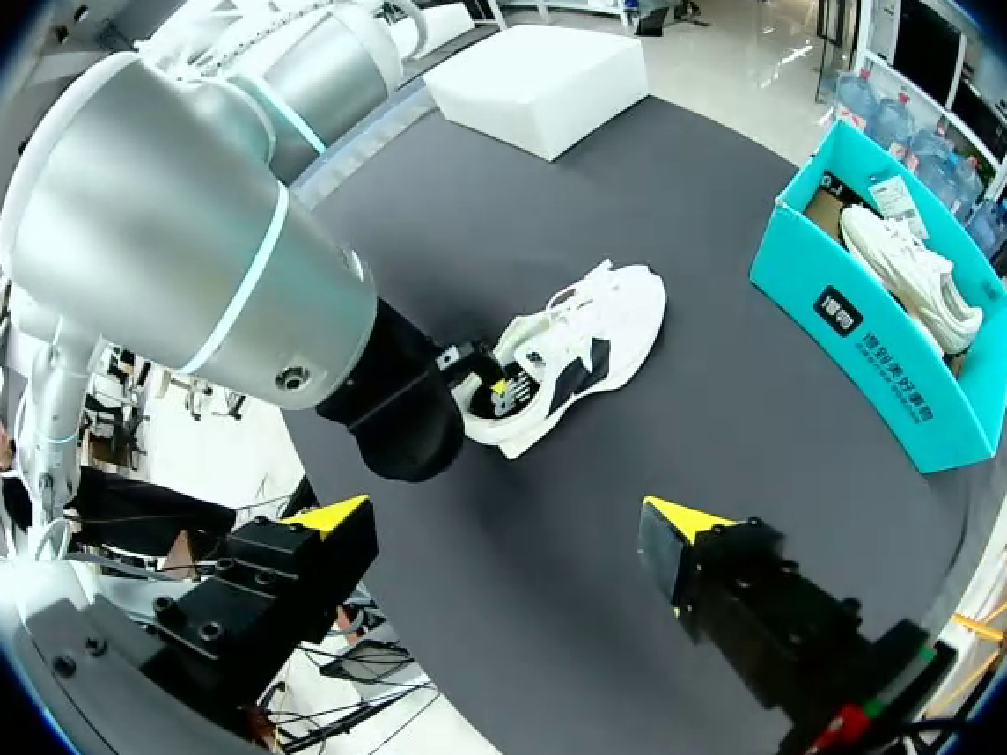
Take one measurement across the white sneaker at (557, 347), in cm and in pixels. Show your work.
Physical size ≈ 11.1 cm
Edge pixels: (534, 313), (589, 395)
Apparent size = sqrt((589 - 534)^2 + (395 - 313)^2) = 99 px
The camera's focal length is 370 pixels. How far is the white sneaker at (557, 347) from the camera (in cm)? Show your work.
Distance = focal length * physical size / apparent size = 370 * 11.1 / 99 = 41.5 cm
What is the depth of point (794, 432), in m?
0.34
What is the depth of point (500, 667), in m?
0.35
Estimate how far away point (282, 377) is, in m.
0.14
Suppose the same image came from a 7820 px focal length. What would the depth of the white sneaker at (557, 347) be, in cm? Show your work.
Distance = focal length * physical size / apparent size = 7820 * 11.1 / 99 = 876.8 cm
